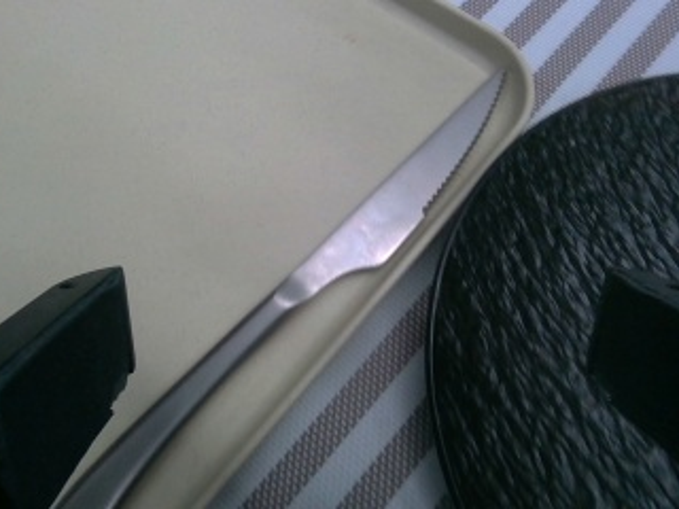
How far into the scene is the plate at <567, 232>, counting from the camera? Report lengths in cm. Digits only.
15.8
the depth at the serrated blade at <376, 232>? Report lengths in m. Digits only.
0.171
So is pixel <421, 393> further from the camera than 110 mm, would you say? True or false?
true
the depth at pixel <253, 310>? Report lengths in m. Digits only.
0.165
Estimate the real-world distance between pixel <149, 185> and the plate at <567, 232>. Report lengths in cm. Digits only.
15.6
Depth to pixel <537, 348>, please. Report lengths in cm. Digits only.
14.7
